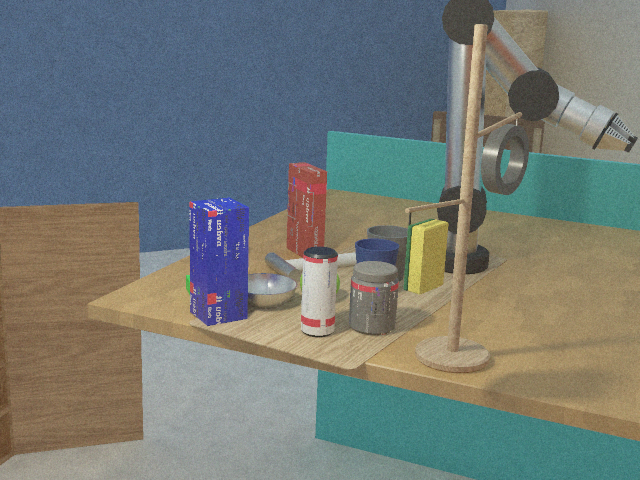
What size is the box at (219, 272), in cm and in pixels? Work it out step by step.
Real size ≈ 19.7 cm
Opposite edges: (219, 199), (219, 323)
Apparent size = 323 - 199 = 124 px
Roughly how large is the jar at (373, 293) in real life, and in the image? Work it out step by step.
Real size ≈ 11.5 cm
Opposite edges: (372, 334), (375, 261)
Apparent size = √((375 - 372)² + (334 - 261)²) = 73 px
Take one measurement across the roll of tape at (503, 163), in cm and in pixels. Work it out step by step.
Real size ≈ 10.4 cm
Opposite edges: (499, 193), (510, 124)
Apparent size = √((510 - 499)² + (193 - 124)²) = 70 px
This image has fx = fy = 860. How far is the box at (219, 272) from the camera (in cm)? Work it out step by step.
Distance = focal length · real size / apparent size = 860 · 19.7 / 124 = 136.6 cm
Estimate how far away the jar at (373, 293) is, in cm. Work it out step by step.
Distance = focal length · real size / apparent size = 860 · 11.5 / 73 = 135.5 cm
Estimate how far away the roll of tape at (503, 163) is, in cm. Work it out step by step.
Distance = focal length · real size / apparent size = 860 · 10.4 / 70 = 127.8 cm
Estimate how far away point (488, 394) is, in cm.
119.3
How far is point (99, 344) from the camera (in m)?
2.398
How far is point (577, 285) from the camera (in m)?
1.639
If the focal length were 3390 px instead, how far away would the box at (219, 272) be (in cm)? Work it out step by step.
Distance = focal length · real size / apparent size = 3390 · 19.7 / 124 = 538.6 cm
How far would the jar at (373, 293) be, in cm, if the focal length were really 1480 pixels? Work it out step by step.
Distance = focal length · real size / apparent size = 1480 · 11.5 / 73 = 233.2 cm
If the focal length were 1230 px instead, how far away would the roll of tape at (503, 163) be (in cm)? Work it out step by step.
Distance = focal length · real size / apparent size = 1230 · 10.4 / 70 = 182.7 cm
